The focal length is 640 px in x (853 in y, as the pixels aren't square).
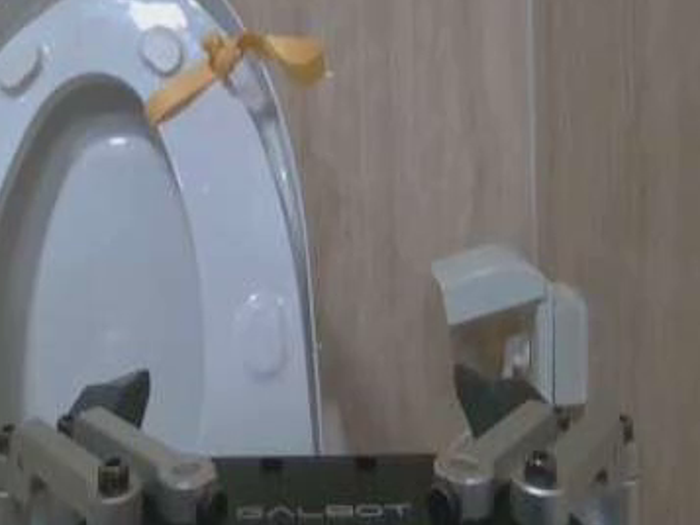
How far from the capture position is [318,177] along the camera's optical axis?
862 mm

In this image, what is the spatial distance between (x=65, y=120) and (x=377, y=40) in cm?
43.5

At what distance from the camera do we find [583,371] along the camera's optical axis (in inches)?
29.22

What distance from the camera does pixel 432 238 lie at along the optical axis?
88.0cm

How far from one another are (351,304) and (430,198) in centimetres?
15.1

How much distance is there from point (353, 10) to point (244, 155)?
0.38 metres

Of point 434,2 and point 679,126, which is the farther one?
point 434,2

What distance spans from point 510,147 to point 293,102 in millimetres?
295

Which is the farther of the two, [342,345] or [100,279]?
[342,345]

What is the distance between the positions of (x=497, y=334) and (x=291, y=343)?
0.42 metres

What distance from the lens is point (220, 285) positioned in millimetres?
507

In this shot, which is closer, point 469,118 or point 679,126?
point 679,126

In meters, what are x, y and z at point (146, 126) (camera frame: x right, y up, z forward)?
(-0.188, 0.095, 0.564)

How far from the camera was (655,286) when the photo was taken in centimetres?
59.6

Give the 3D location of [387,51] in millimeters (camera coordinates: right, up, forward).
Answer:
(49, 214, 849)

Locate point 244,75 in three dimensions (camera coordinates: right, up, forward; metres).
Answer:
(-0.092, 0.122, 0.536)

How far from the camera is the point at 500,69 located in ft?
2.82

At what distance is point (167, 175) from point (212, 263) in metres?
0.10

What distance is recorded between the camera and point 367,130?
2.821 feet

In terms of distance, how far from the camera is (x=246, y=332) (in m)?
0.50

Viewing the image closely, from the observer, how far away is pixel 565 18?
0.75 meters
